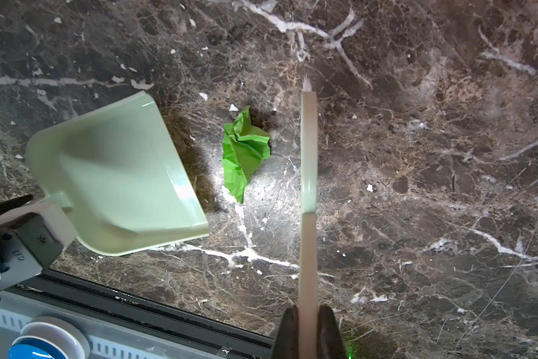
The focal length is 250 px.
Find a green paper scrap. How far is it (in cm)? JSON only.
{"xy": [245, 150], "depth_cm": 22.3}
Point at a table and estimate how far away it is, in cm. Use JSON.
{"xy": [489, 143], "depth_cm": 22.4}
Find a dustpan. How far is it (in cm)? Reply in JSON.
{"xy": [116, 180], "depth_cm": 24.7}
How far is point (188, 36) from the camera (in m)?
0.209
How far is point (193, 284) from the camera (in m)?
0.303
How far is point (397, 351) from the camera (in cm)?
32.0
